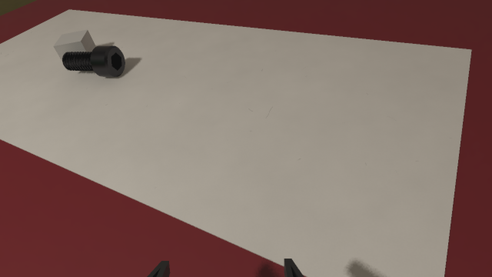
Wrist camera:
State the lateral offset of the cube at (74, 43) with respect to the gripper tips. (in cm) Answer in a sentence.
To line the gripper up with the cube at (74, 43), it needs to move 17.7 cm to the left.

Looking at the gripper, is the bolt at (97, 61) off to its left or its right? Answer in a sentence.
Aligning the TCP with the bolt at (97, 61) requires a shift to the left.

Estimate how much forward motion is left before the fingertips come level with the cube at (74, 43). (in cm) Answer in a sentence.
Along the gripper's pointing direction, the cube at (74, 43) lies ahead of the fingertips by 25.3 cm.

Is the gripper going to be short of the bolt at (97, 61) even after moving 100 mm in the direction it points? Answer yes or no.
yes

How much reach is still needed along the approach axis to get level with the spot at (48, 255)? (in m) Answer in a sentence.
The approach depth from the fingertips to the spot at (48, 255) is about 0.061 m.

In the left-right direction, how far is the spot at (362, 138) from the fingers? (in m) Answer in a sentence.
Measured sideways from the fingers, the position of the spot at (362, 138) is 0.086 m to the right.

